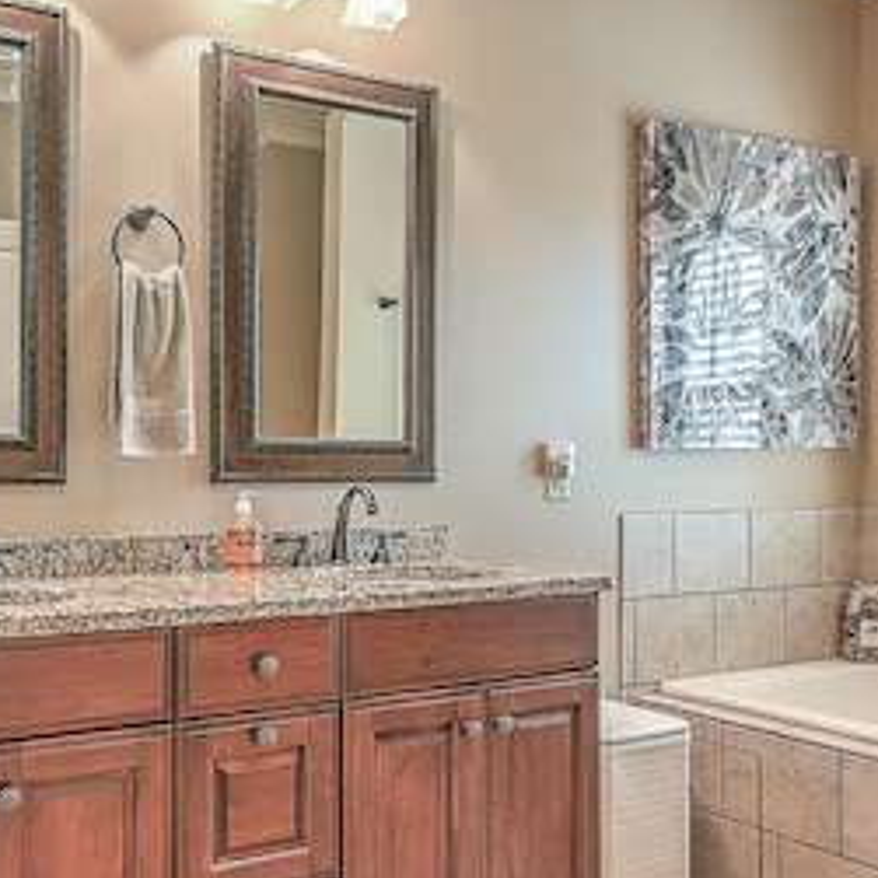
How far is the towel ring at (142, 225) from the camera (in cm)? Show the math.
Edges: (109, 236), (185, 236)
True span ≈ 16.4 cm
Span in the image = 185 - 109 = 76 px
Focal length ≈ 1100 px
Depth = focal length × true span / span in the image = 1100 × 16.4 / 76 = 237.4 cm
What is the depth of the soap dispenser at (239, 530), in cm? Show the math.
Edges: (242, 490), (241, 570)
True span ≈ 17.9 cm
Span in the image = √((242 - 241)² + (570 - 490)²) = 80 px
Depth = focal length × true span / span in the image = 1100 × 17.9 / 80 = 246.1 cm
